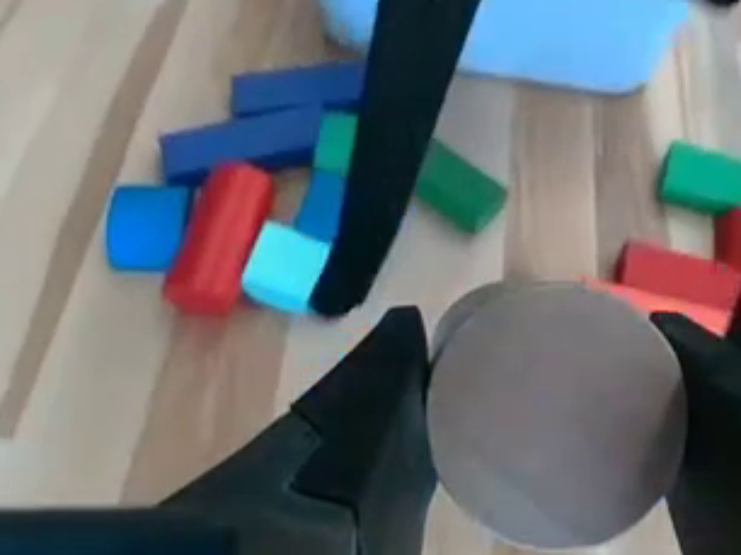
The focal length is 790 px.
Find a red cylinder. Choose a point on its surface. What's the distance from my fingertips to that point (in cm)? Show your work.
Where the fingertips would meet: pixel (541, 344), depth: about 10.9 cm
Red cylinder: pixel (231, 207), depth: about 32.6 cm
Ahead = object depth - fingertip depth = 32.6 - 10.9 = 21.7 cm
Right of the fingertips: about -10.8 cm
Down from the fingertips: about -2.0 cm
Total distance = sqrt(ahead^2 + right^2 + down^2) = sqrt(21.7^2 + (-10.8)^2 + (-2.0)^2) = 24.3 cm
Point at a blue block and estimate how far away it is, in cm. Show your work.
Position in the image: (270, 141)
Edges: (164, 160), (316, 134)
Span in pixels = sqrt((316 - 164)^2 + (160 - 134)^2) = 154 px
Physical span: about 6.9 cm
Depth = focal length * physical span / span in pixels = 790 * 6.9 / 154 = 35.4 cm
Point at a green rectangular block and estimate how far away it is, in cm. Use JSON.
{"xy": [710, 182], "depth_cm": 38.8}
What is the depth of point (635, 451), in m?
0.10
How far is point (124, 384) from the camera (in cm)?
30.5
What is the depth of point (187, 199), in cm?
33.9
